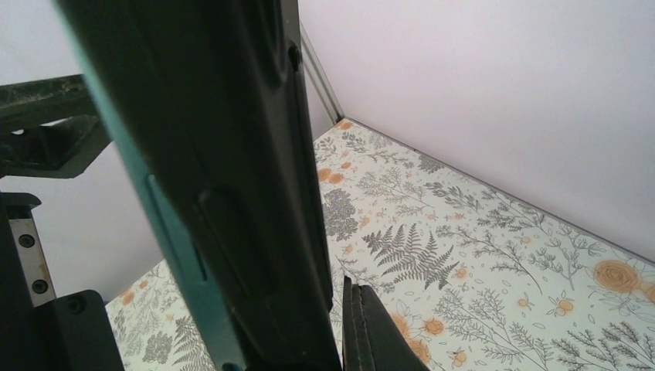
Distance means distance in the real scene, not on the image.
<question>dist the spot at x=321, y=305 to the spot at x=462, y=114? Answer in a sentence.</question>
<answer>distance from the spot at x=321, y=305 to the spot at x=462, y=114 is roughly 18.4 inches</answer>
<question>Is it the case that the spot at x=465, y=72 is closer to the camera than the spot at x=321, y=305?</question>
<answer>no</answer>
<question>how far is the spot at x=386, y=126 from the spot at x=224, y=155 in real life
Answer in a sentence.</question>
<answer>The distance from the spot at x=224, y=155 to the spot at x=386, y=126 is 26.8 inches.</answer>
